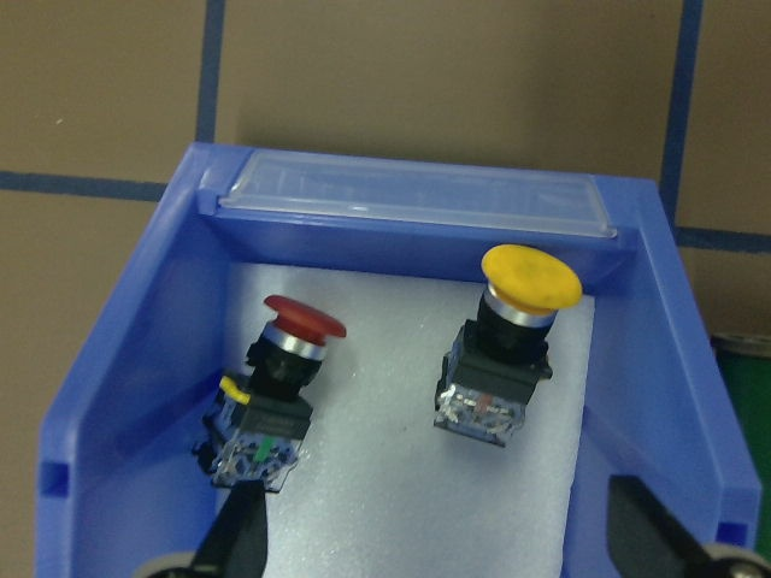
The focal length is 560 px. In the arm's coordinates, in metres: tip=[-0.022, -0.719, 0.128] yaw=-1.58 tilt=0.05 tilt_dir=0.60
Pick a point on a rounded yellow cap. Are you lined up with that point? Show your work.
Rounded yellow cap: pixel (531, 279)
Where the gripper would land: (421, 396)
Gap right in the image ≈ 0.037 m
Gap up in the image ≈ 0.058 m
Image right, in the arm's axes = (cos(yaw), sin(yaw)) = (cos(-1.58), sin(-1.58)) = (-0.009, -1.000)
Image up, in the arm's axes = (-sin(yaw), cos(yaw)) = (1.000, -0.009)
Move = gap right × image right + gap up × image up = 0.037 × (-0.009, -1.000) + 0.058 × (1.000, -0.009) = (0.058, -0.038) m
New position = tip + move = (-0.022, -0.719) + (0.058, -0.038) = (0.036, -0.757) m
Distance to move = √(0.058² + (-0.038)²) = 0.069 m
Lined up (within 0.02 m)? 0.069 ≥ 0.02, so no
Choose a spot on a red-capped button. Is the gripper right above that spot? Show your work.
Red-capped button: pixel (304, 322)
Where the gripper would land: (421, 396)
Gap right in the image ≈ -0.049 m
Gap up in the image ≈ 0.041 m
Image right, in the arm's axes = (cos(yaw), sin(yaw)) = (cos(-1.58), sin(-1.58)) = (-0.009, -1.000)
Image up, in the arm's axes = (-sin(yaw), cos(yaw)) = (1.000, -0.009)
Move = gap right × image right + gap up × image up = -0.049 × (-0.009, -1.000) + 0.041 × (1.000, -0.009) = (0.041, 0.049) m
New position = tip + move = (-0.022, -0.719) + (0.041, 0.049) = (0.019, -0.670) m
Distance to move = √(0.041² + 0.049²) = 0.064 m
Lined up (within 0.02 m)? 0.064 ≥ 0.02, so no
